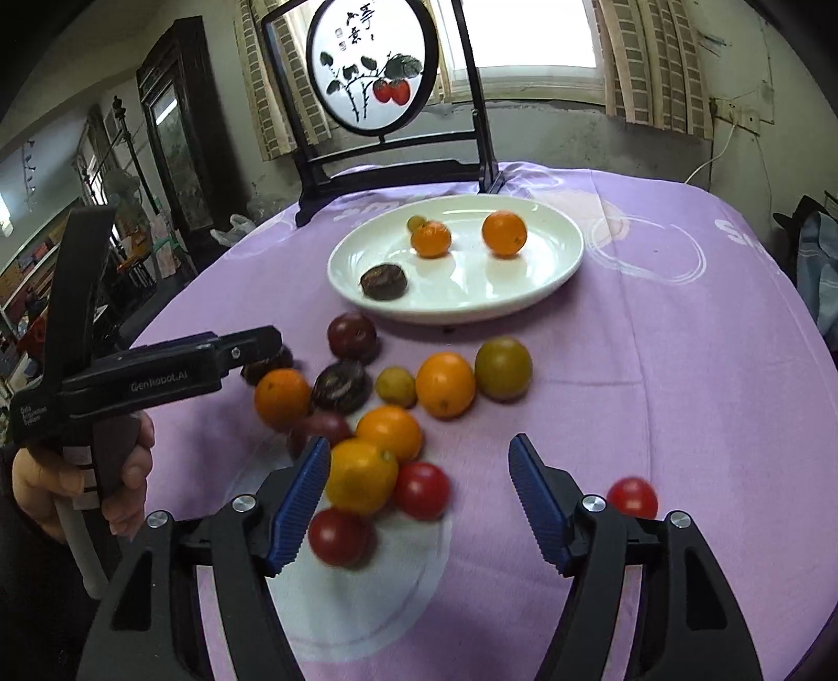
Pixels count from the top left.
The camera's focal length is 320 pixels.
### Width across the small orange tangerine @ (432, 240), please. Use mm.
42

### The small orange tangerine @ (432, 240) — depth (mm)?
315

### Which is nearest the camera out of the dark brown round fruit @ (353, 339) and the white plate @ (466, 284)?
dark brown round fruit

### Measure the small orange tangerine @ (432, 240) to the white plate @ (466, 284), straight line. Use mm.
68

